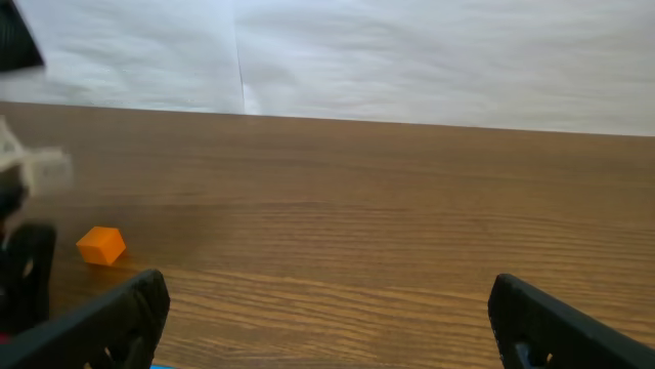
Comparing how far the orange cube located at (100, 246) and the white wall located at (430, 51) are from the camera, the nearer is the orange cube.
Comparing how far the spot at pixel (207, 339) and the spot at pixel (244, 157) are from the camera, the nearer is the spot at pixel (207, 339).
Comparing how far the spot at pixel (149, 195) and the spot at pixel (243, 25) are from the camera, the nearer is the spot at pixel (149, 195).
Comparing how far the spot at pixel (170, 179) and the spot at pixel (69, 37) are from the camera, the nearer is the spot at pixel (170, 179).
